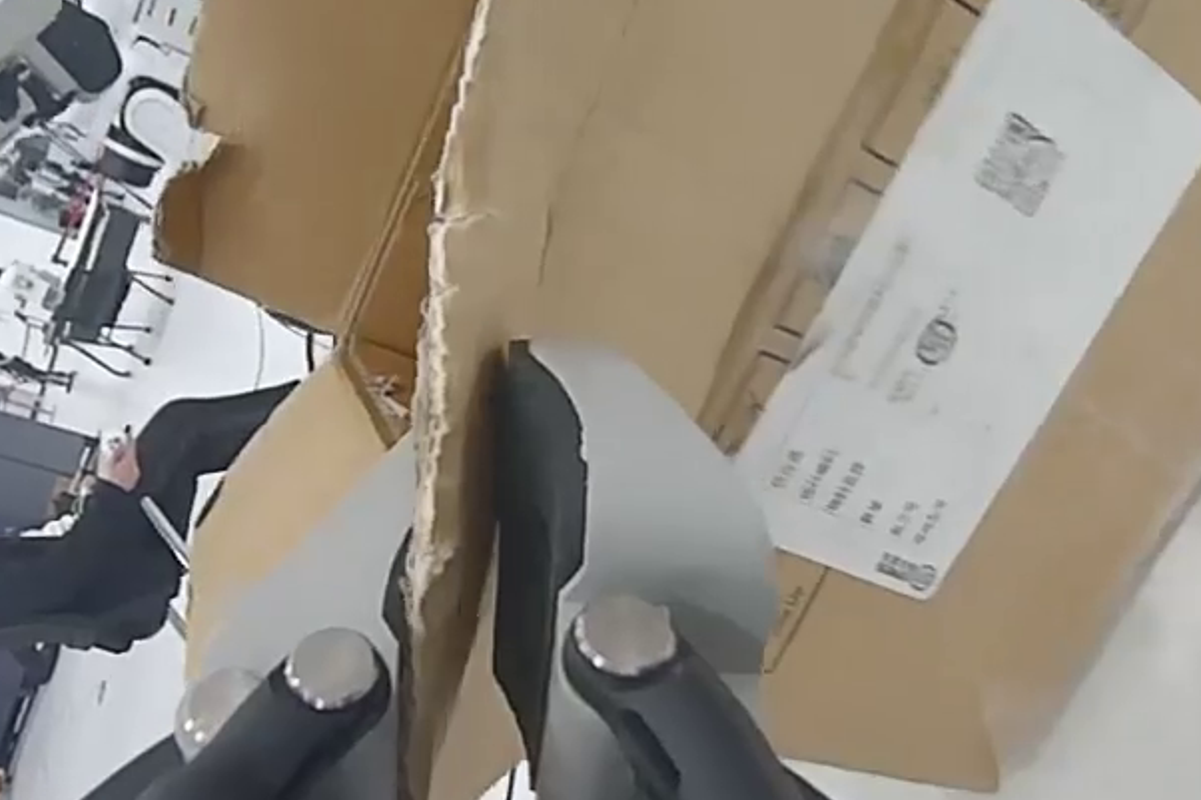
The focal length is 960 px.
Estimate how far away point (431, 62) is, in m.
0.409
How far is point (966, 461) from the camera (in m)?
0.246
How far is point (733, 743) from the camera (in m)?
0.079
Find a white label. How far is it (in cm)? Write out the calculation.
Position in the image: (1052, 160)
Edge pixels: (827, 566), (1122, 34)
Size in the image = √((1122 - 827)² + (566 - 34)²) = 608 px
Physical size ≈ 14.4 cm
Distance = focal length · physical size / size in the image = 960 · 14.4 / 608 = 22.7 cm
